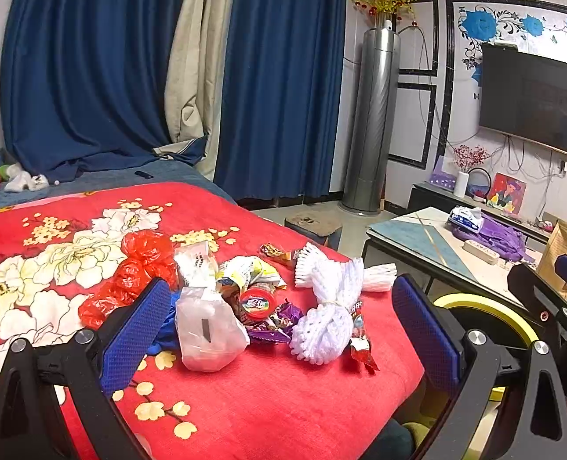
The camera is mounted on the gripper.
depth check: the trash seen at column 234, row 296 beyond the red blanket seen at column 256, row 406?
Yes.
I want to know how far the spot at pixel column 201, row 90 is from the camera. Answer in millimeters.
About 1518 mm.
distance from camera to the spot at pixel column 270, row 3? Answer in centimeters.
About 150.9 cm.
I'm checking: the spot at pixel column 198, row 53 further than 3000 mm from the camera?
No.
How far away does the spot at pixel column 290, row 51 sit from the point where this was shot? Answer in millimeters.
About 1802 mm.
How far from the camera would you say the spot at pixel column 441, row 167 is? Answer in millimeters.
About 2066 mm.
